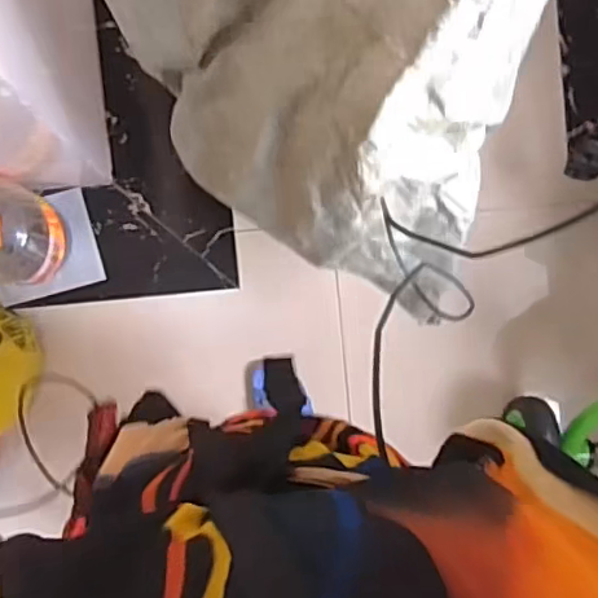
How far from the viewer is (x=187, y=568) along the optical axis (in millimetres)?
295

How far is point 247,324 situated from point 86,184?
400 millimetres

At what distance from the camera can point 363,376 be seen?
1394mm

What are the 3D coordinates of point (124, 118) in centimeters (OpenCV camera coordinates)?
(-32.3, -33.4, 135.8)

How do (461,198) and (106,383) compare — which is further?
(106,383)

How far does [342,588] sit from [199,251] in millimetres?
1169

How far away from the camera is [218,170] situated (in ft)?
2.802

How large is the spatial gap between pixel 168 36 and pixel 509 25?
1.178ft

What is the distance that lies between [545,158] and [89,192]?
2.937 ft

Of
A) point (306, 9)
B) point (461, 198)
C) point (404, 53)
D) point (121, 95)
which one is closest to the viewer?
point (404, 53)

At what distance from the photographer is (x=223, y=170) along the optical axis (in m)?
0.846

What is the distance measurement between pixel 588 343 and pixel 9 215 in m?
1.154

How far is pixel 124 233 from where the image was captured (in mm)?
1383

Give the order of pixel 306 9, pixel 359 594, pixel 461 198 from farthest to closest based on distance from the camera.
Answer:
1. pixel 461 198
2. pixel 306 9
3. pixel 359 594

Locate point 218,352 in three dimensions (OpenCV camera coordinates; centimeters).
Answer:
(-16.0, 10.6, 143.1)

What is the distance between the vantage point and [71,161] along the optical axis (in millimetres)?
1324

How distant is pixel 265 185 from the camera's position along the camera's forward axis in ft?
2.670

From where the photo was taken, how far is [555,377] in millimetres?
1566

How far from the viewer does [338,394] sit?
1.409 meters

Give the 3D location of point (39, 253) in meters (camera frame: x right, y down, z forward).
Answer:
(-0.419, -0.074, 1.173)

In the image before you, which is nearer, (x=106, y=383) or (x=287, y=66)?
(x=287, y=66)

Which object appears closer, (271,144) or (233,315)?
(271,144)

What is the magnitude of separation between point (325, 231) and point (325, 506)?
0.548 metres
